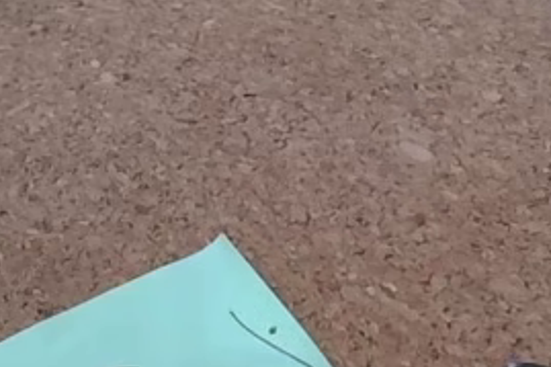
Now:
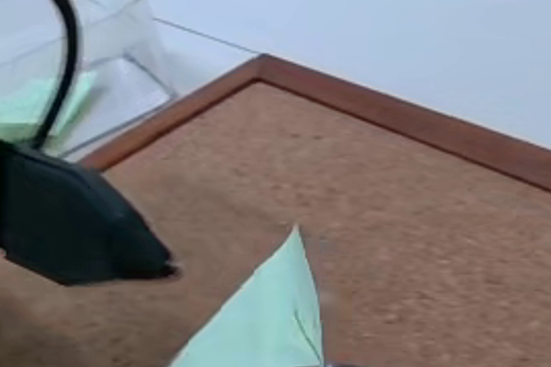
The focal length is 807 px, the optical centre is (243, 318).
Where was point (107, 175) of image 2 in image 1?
out of view
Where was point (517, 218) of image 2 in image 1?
out of view
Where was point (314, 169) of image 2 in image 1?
out of view
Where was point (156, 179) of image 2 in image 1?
out of view
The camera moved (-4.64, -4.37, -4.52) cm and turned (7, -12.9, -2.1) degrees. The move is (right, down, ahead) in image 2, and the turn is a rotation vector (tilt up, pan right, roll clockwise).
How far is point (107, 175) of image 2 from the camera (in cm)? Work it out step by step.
Same point in image 1: out of view, so can't triangulate
Depth by eye ≈ 34.7 cm
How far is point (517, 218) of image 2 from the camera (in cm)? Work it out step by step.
Same point in image 1: out of view, so can't triangulate
Depth by eye ≈ 25.8 cm
